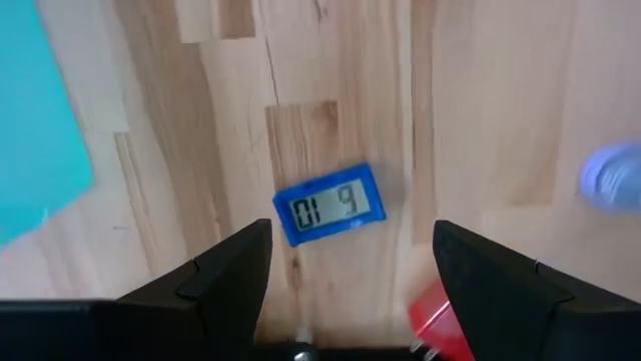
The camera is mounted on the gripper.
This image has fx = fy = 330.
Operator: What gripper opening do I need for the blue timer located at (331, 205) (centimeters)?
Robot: The blue timer located at (331, 205): about 3.7 centimeters.
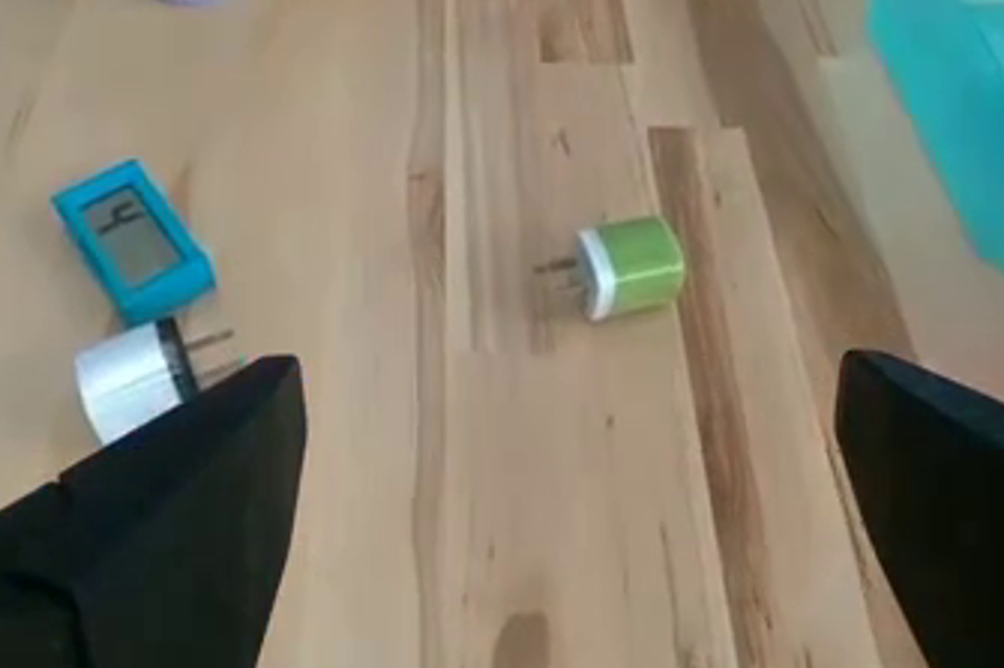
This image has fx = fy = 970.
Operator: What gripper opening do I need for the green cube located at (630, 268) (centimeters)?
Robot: The green cube located at (630, 268): about 3.6 centimeters.
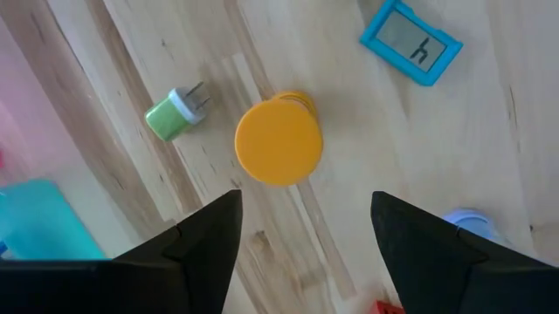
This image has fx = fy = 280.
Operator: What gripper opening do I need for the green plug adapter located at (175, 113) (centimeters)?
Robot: The green plug adapter located at (175, 113): about 2.8 centimeters.
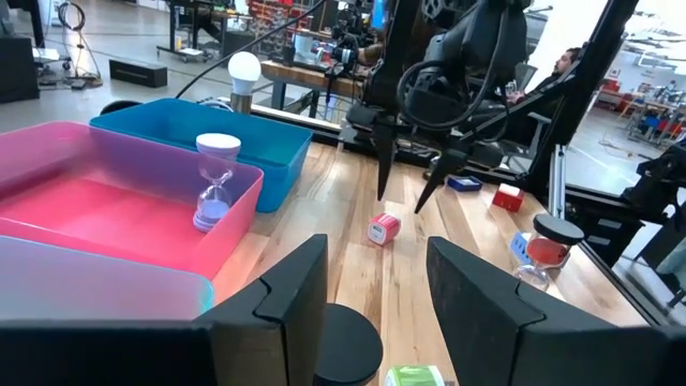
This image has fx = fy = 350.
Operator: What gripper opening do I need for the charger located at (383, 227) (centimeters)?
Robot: The charger located at (383, 227): about 3.6 centimeters.
